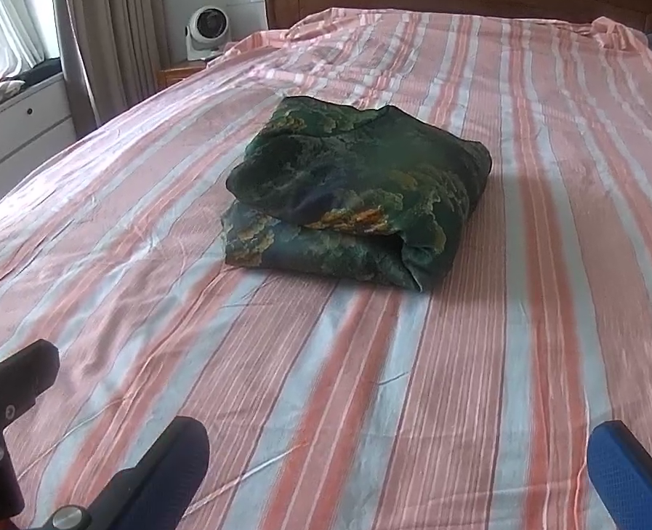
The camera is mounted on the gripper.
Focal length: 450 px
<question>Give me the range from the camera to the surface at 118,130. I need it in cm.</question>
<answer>Roughly 106.4 cm from the viewpoint.</answer>
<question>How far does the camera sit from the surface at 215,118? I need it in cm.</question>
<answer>It's about 100.0 cm away.</answer>
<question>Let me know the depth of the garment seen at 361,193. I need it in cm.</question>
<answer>I'd estimate 46.1 cm.</answer>
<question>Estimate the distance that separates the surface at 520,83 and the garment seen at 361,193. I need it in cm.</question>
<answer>Close to 108.0 cm.</answer>
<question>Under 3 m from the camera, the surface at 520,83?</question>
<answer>Yes.</answer>
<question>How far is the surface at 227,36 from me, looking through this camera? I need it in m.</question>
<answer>Somewhere near 2.352 m.</answer>
